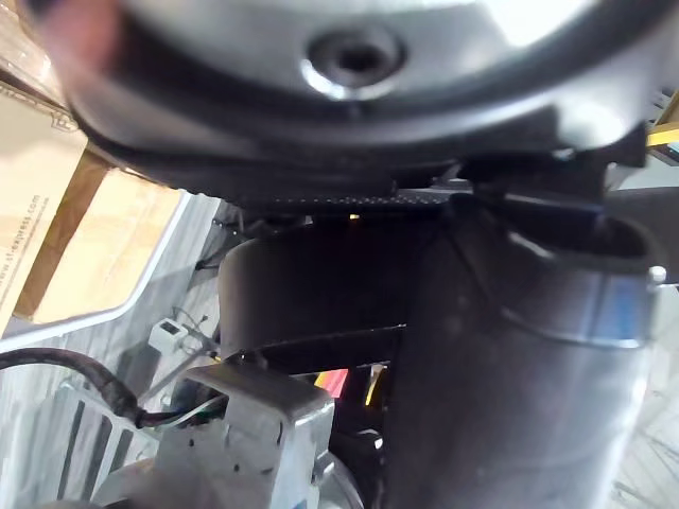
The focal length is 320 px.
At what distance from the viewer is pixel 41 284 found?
378 mm

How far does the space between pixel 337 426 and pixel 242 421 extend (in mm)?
59

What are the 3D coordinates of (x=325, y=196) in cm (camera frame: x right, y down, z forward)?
(-0.6, -1.6, 6.8)

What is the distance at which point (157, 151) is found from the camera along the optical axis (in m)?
0.052

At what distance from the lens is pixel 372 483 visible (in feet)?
0.467

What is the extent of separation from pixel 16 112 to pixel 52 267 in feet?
0.632

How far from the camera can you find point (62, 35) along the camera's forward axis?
0.039 m

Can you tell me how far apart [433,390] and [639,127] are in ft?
0.184

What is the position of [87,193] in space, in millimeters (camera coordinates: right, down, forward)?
(-335, -99, 398)

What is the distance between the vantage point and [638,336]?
4.6cm

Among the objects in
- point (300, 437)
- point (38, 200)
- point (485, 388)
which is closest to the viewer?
point (485, 388)

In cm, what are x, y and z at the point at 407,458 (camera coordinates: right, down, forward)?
(1.2, 4.0, 6.8)

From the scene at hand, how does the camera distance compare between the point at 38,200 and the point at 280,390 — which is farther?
the point at 38,200

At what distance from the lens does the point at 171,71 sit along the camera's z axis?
0.141 ft

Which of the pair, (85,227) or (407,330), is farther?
(85,227)

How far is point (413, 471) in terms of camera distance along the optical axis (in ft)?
0.223

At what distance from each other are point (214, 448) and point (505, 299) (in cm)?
11.3

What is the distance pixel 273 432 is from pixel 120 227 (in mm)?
499

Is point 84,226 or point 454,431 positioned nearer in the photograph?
point 454,431

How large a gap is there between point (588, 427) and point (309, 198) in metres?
0.067

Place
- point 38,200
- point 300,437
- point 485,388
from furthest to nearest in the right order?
1. point 38,200
2. point 300,437
3. point 485,388

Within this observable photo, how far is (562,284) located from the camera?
0.147 feet

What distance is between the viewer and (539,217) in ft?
0.165
